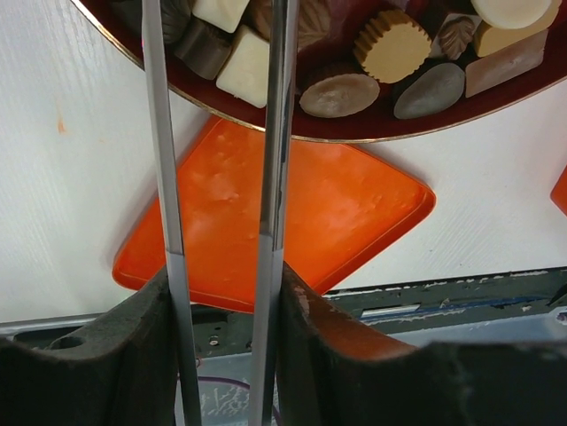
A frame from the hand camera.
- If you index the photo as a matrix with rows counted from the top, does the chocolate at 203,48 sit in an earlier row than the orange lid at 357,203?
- yes
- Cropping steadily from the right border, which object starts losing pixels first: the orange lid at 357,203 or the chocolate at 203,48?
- the orange lid
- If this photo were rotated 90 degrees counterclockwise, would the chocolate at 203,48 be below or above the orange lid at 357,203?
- below
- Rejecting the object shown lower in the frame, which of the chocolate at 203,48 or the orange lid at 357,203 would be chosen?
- the chocolate
